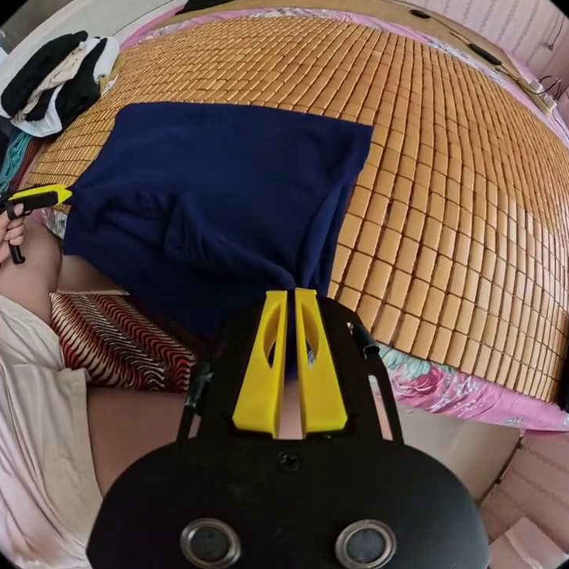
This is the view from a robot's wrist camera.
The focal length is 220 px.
Input: what depth is pixel <411, 349> at
(in centimetres) Roughly is fine.
Output: About 20 cm
Input: Find the distance between pixel <297, 244> and pixel <345, 416>. (in centimetres) Roughly is fine.
Output: About 18 cm
Input: Say whether pixel <108, 365> sits closer to the lens than pixel <345, 416> does. True or false?
Output: False
Input: Pixel <413, 122> — depth? (in centimetres) Roughly is fine.
Output: About 25 cm
Input: Give the depth of pixel <308, 219> relative to the camera. (in centimetres) Roughly is fine.
Output: About 22 cm
